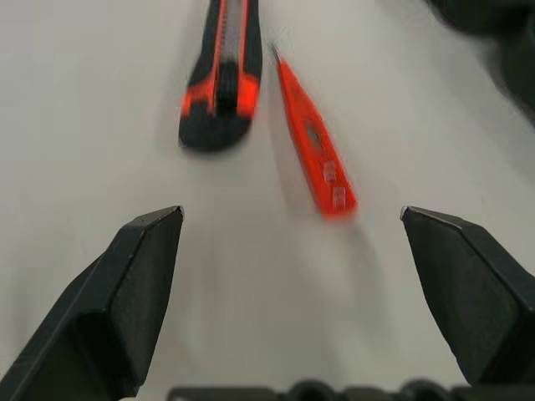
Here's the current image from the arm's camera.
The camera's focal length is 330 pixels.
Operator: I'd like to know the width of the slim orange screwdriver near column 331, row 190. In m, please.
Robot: Roughly 0.017 m
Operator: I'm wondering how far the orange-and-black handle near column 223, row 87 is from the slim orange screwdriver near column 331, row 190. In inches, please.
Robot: Roughly 2.8 in
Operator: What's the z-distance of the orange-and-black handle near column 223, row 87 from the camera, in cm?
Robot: Roughly 15.8 cm
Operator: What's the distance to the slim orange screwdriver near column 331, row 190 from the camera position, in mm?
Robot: Roughly 150 mm
